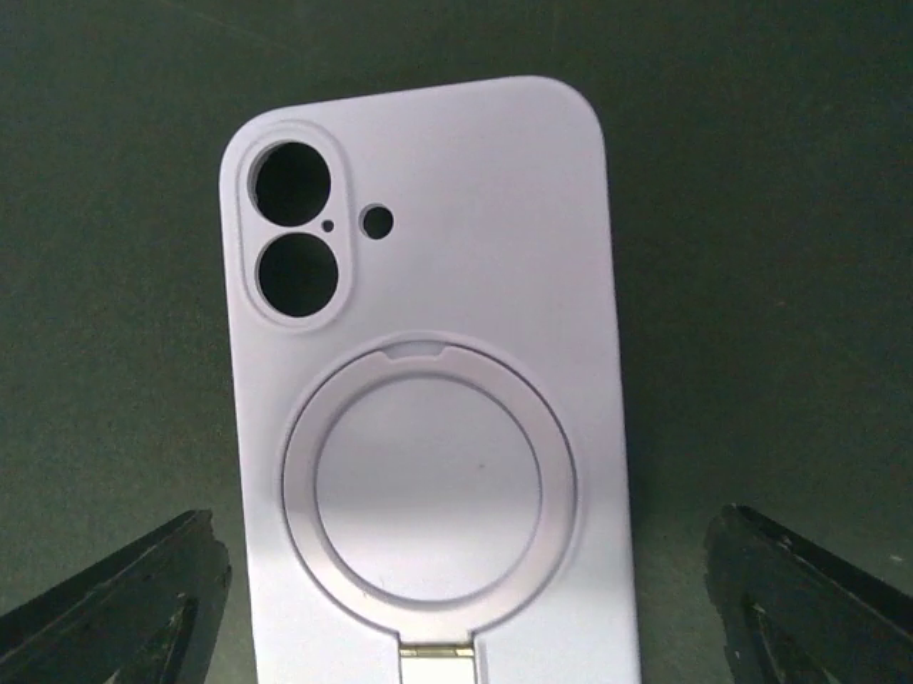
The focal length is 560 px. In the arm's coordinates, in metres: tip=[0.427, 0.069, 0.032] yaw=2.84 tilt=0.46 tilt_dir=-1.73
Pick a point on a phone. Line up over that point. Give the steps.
Phone: pixel (420, 285)
Spot straight below the gripper: (471, 517)
Gap right in the image: about -0.010 m
Gap up in the image: about 0.045 m
Image right, in the arm's axes = (cos(yaw), sin(yaw)) = (cos(2.84), sin(2.84)) = (-0.955, 0.297)
Image up, in the arm's axes = (-sin(yaw), cos(yaw)) = (-0.297, -0.955)
Move = gap right * image right + gap up * image up = -0.010 * (-0.955, 0.297) + 0.045 * (-0.297, -0.955) = (-0.004, -0.046) m
New position = tip + move = (0.427, 0.069) + (-0.004, -0.046) = (0.423, 0.023) m
Length of the move = sqrt((-0.004)^2 + (-0.046)^2) = 0.046 m
Lined up to begin with (within 0.02 m)? 0.046 >= 0.02, so no
